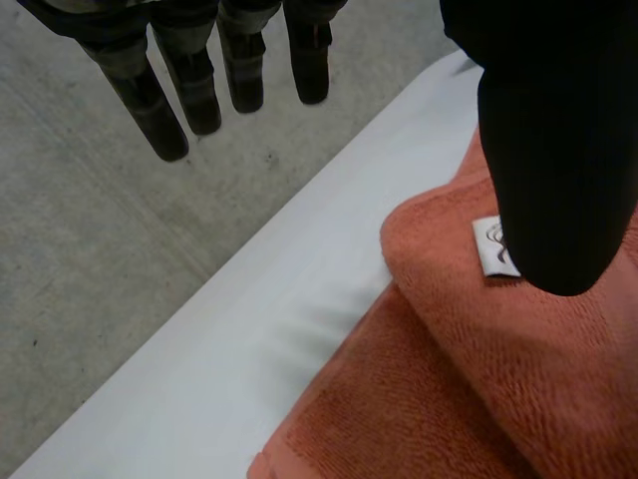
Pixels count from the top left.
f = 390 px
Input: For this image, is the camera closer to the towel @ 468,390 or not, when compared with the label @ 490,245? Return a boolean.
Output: true
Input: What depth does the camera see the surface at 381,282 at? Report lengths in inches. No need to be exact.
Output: 11 inches
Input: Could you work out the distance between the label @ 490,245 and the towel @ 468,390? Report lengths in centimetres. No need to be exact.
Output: 7 centimetres
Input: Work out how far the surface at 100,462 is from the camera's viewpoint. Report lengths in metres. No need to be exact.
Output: 0.34 metres
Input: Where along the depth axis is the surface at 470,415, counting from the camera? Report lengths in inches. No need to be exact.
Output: 5 inches
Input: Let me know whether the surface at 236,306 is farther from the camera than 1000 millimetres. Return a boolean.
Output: false
